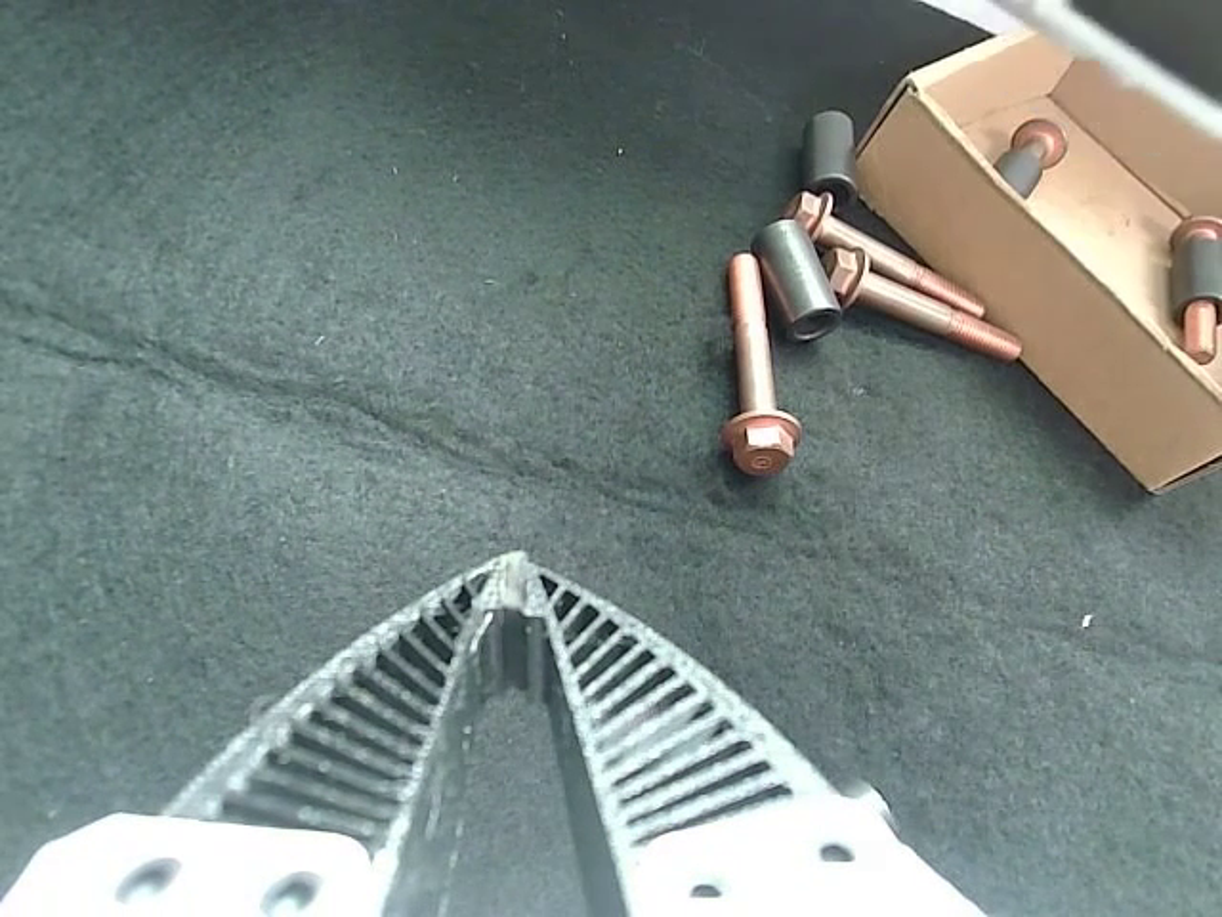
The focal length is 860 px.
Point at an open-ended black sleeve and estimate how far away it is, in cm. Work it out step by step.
Position in the image: (800, 281)
Edges: (771, 224), (820, 334)
Apparent size = √((820 - 771)² + (334 - 224)²) = 120 px
Physical size ≈ 3.7 cm
Depth = focal length · physical size / apparent size = 860 · 3.7 / 120 = 26.5 cm
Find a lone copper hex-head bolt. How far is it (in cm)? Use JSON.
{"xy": [749, 373], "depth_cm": 23.5}
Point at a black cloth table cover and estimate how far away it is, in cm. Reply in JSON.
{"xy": [289, 230], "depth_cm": 22.4}
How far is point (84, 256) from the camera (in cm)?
20.1
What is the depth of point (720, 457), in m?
0.23
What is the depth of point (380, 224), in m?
0.23
